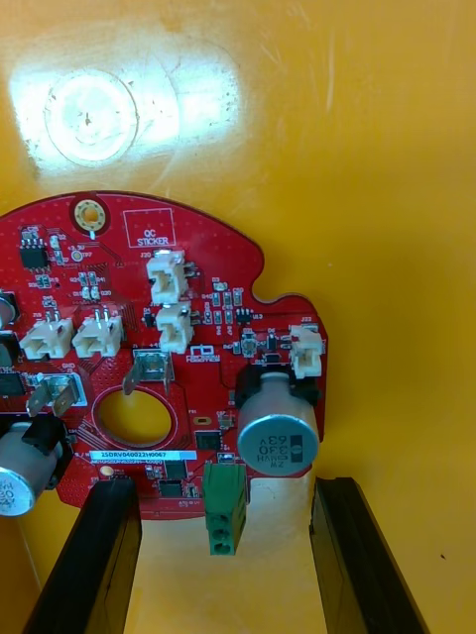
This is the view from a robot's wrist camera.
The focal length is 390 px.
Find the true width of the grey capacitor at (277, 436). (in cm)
The span of the grey capacitor at (277, 436) from edge to edge is 1.5cm.
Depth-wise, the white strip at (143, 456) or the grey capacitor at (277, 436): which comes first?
Between the white strip at (143, 456) and the grey capacitor at (277, 436), the one closer to the camera is the grey capacitor.
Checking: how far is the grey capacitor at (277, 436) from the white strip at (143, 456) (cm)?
In the real scene, the grey capacitor at (277, 436) and the white strip at (143, 456) are separated by 4.3cm, point to point.
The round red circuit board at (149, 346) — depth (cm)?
The round red circuit board at (149, 346) appears at a camera distance of 8.6cm.
